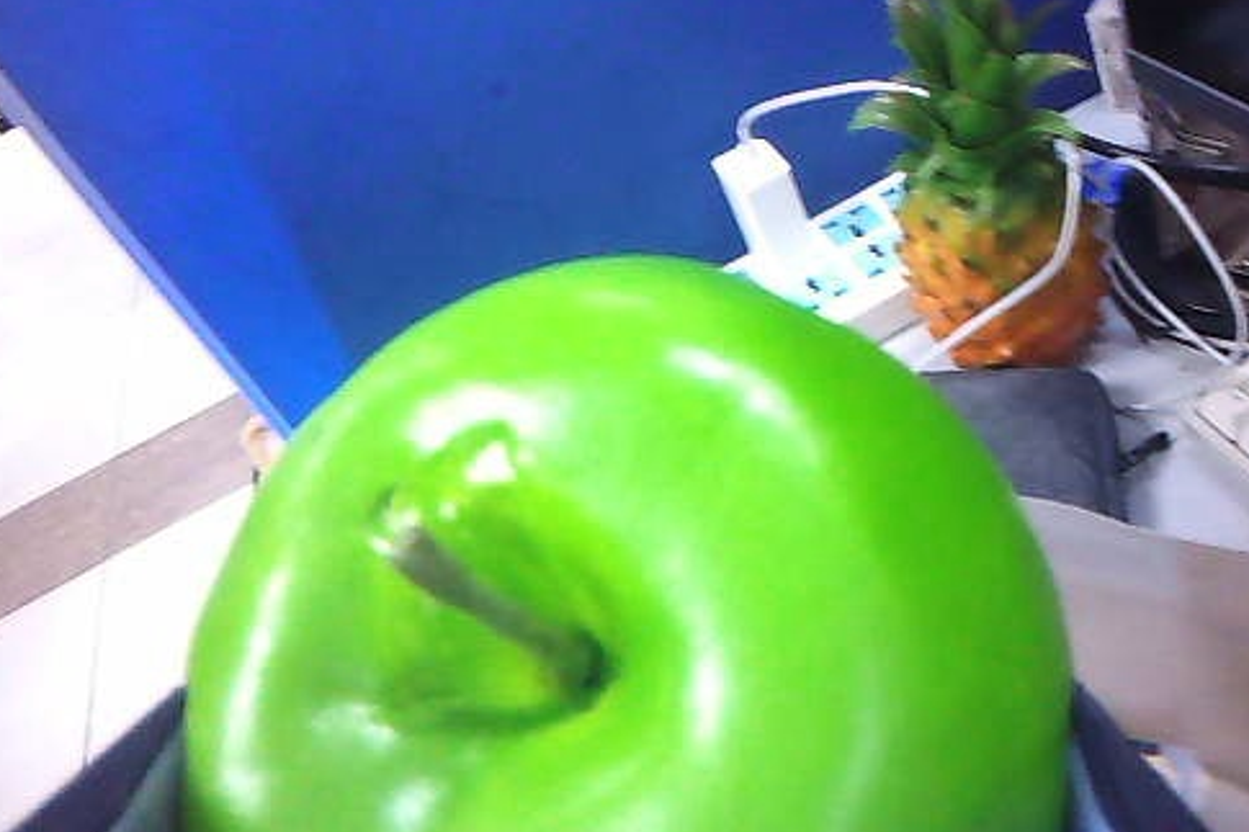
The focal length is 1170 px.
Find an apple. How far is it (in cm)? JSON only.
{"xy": [634, 591], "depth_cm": 8.3}
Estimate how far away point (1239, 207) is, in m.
0.55
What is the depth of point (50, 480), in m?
2.26
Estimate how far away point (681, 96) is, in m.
0.68
